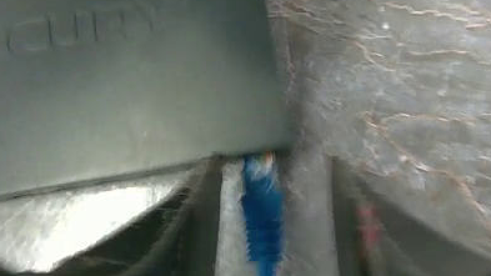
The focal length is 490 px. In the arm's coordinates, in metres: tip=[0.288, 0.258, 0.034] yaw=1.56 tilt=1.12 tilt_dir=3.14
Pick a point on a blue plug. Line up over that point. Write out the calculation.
Blue plug: at (261, 195)
Going straight down, the gripper lands at: (278, 176)
Offset right in the picture ≈ -0.006 m
Offset up in the picture ≈ -0.006 m
Picture right, in the arm's axes = (cos(yaw), sin(yaw)) = (cos(1.56), sin(1.56)) = (0.011, 1.000)
Picture up, in the arm's axes = (-sin(yaw), cos(yaw)) = (-1.000, 0.011)
Move = offset right × picture right + offset up × picture up = -0.006 × (0.011, 1.000) + (-0.006) × (-1.000, 0.011) = (0.006, -0.006) m
Goal = tip + move = (0.288, 0.258) + (0.006, -0.006) = (0.294, 0.252) m
Distance to move = √(0.006² + (-0.006)²) = 0.008 m
Already lined up (within 0.02 m)? 0.008 < 0.02, so yes
